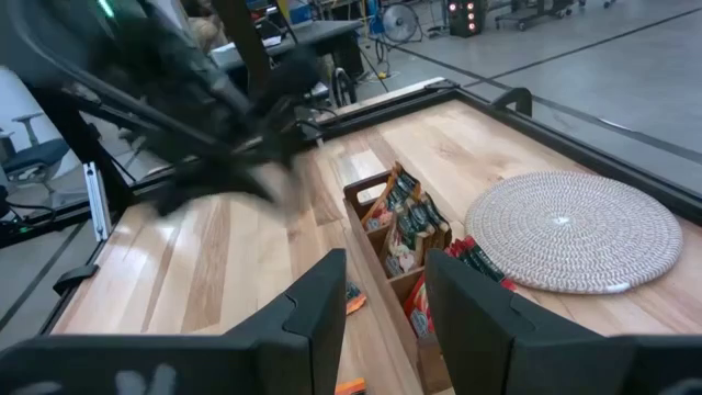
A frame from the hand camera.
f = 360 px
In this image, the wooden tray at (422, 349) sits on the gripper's right.
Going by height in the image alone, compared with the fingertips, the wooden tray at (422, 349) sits lower.
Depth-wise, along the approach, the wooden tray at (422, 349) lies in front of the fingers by 0.101 meters.
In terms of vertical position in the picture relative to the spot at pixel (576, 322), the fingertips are further up.
